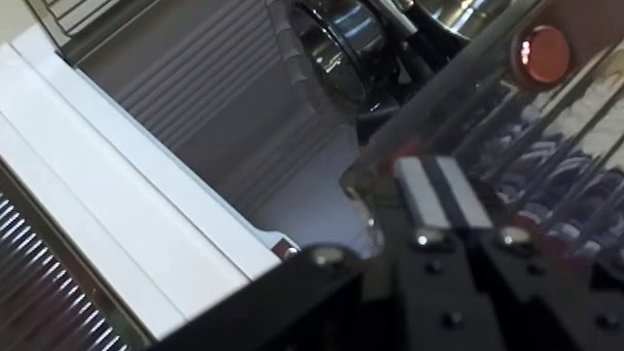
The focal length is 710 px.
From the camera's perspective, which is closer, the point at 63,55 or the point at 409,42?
the point at 63,55

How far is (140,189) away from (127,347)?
0.258ft

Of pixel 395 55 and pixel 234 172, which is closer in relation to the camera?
pixel 395 55

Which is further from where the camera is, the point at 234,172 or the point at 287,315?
the point at 234,172

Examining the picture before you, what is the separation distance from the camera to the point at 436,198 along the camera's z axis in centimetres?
14.9

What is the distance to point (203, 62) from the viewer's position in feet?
1.829

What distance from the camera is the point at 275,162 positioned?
0.676 m

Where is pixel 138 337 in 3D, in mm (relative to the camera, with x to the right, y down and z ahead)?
(-77, 72, 320)

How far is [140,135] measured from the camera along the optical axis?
372 mm

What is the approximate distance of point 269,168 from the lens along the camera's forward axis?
674mm

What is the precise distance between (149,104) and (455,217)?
436mm

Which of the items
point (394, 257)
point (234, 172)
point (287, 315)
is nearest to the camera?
point (287, 315)

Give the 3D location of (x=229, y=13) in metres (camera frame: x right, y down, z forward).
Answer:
(-0.065, -0.127, 0.546)

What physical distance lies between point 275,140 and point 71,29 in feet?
0.942

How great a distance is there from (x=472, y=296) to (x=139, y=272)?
0.826 ft

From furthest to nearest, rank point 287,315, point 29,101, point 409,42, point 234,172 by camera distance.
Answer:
point 234,172 > point 409,42 > point 29,101 > point 287,315

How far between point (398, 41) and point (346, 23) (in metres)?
0.043

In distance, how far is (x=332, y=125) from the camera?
2.218ft

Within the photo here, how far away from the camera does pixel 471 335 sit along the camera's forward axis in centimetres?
9.7

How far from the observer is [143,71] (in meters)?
0.516

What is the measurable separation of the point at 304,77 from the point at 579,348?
560 mm

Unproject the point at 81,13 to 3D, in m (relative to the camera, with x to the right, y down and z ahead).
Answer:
(-0.137, -0.097, 0.413)

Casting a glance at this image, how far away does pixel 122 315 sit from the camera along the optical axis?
32.6 cm
